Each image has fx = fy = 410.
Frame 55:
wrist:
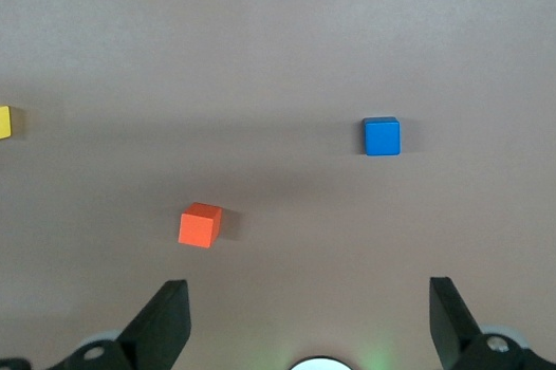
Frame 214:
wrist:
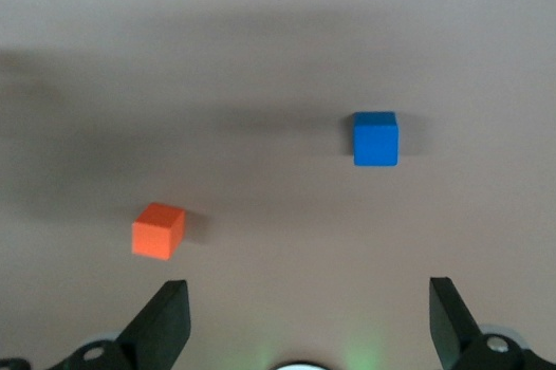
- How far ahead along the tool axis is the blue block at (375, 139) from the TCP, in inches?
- Roughly 11.7 in
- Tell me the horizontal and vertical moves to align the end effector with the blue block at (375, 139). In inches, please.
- 2.3 in right, 0.9 in up
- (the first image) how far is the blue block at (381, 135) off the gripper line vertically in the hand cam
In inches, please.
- 0.4 in up
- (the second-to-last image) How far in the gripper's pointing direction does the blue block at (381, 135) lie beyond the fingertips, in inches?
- Roughly 16.9 in
